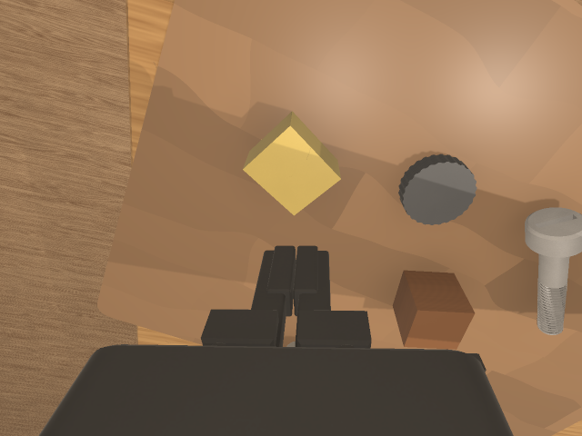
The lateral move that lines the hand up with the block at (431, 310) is ten centimetres right.
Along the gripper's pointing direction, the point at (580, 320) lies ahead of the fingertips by twelve centimetres.
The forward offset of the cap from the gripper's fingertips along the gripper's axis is ten centimetres.
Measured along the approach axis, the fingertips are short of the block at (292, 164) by eight centimetres.
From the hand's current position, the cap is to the right.
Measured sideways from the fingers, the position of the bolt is seventeen centimetres right.
